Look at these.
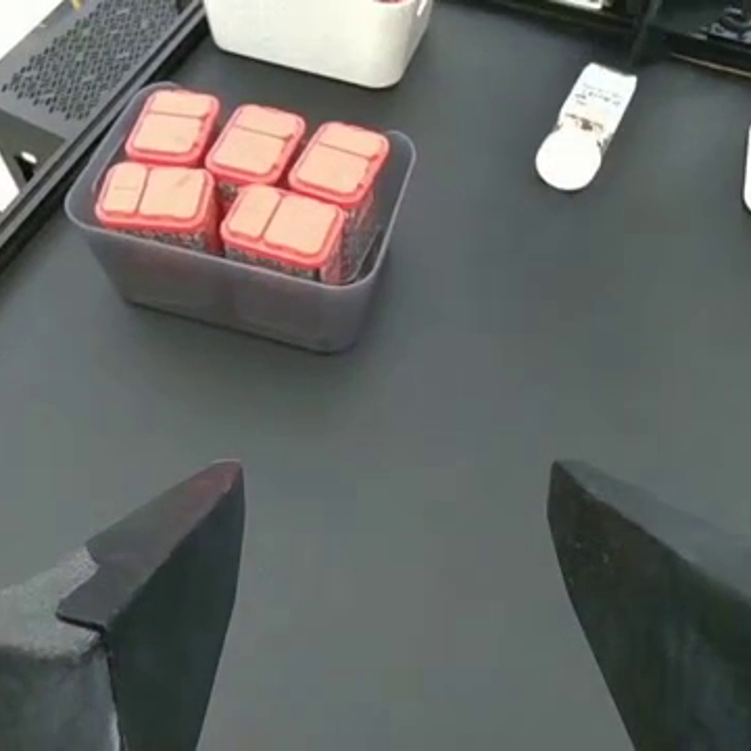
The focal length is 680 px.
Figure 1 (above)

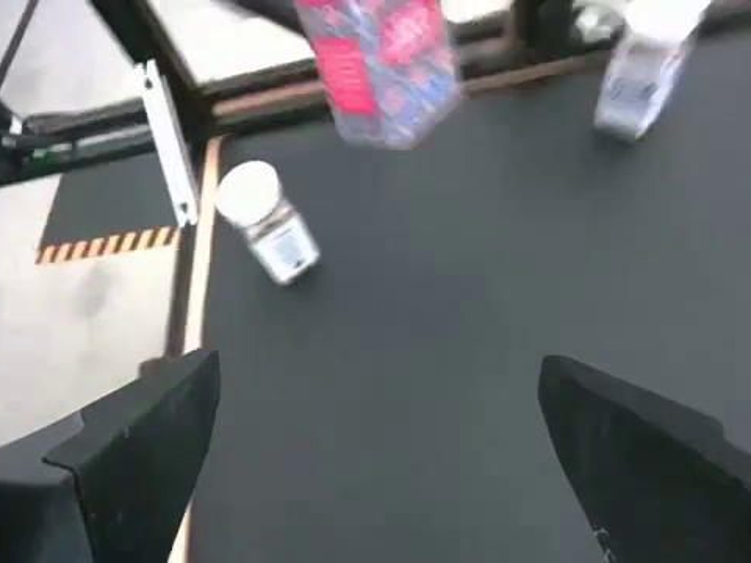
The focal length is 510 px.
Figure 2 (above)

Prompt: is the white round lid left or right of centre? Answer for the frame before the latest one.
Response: right

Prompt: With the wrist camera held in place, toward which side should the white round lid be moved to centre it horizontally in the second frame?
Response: right

